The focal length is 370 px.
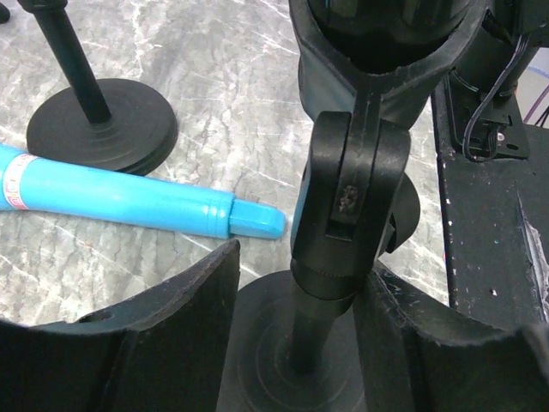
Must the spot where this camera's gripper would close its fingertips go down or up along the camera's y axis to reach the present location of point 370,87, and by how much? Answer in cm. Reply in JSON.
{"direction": "up", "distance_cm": 4.2}

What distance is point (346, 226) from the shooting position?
75 mm

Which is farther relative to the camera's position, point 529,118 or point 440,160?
point 529,118

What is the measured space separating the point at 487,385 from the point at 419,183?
27.6 cm

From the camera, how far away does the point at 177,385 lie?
0.277ft

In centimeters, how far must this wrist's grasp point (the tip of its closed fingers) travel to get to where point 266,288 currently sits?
8.7

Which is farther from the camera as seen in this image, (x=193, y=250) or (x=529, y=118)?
(x=529, y=118)

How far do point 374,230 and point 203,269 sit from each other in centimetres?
5.7

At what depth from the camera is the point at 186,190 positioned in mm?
253

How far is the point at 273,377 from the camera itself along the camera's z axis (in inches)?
7.94

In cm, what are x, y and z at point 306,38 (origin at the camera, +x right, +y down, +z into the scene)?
(0.7, -3.6, 8.0)

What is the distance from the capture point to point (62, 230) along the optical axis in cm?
26.8

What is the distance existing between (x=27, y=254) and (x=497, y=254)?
327 mm

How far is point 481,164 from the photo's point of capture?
1.012 ft

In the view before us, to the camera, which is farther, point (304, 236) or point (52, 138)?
point (52, 138)

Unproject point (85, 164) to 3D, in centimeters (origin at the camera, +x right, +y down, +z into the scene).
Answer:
(-13.5, -3.0, 27.9)

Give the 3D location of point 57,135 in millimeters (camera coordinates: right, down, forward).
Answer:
(-163, -53, 294)

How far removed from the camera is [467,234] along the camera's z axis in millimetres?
270

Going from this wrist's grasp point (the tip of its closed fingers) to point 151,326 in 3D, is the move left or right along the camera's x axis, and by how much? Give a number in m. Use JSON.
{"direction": "left", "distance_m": 0.031}

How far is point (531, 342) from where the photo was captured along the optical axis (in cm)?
3.4

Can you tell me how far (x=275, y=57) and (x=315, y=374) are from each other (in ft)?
1.007

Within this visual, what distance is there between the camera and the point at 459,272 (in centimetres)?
25.4

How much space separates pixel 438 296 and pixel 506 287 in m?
0.051

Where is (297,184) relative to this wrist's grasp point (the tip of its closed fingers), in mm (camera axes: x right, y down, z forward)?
(10, -35, 145)

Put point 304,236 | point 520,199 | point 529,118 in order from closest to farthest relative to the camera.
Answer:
point 304,236
point 520,199
point 529,118

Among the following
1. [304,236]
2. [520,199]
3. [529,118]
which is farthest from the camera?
[529,118]

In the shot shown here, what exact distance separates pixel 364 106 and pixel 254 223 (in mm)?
182
